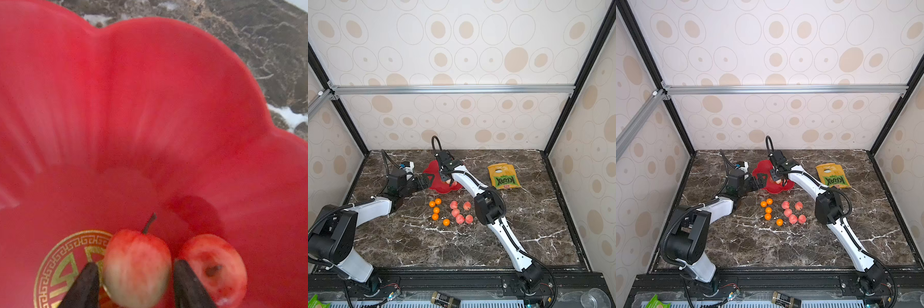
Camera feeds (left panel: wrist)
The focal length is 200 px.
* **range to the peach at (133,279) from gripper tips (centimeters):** 0.9
